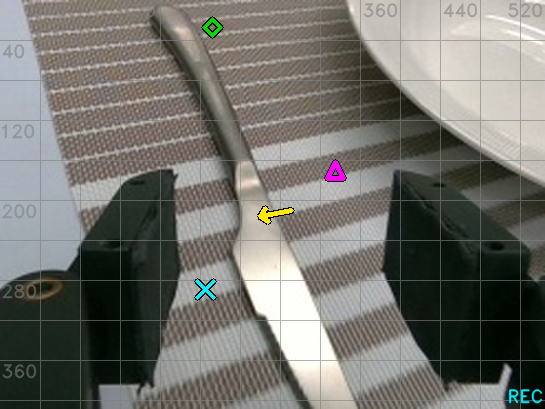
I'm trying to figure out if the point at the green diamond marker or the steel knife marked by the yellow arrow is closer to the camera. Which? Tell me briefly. Looks like the steel knife marked by the yellow arrow.
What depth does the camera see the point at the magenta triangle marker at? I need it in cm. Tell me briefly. Estimated at 20.1 centimeters.
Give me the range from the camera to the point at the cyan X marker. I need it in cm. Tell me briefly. Somewhere near 15.8 centimeters.
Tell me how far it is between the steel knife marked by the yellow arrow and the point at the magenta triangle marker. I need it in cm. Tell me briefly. Around 4.3 centimeters.
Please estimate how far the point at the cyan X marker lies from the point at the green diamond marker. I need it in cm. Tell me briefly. It's about 14.5 centimeters.
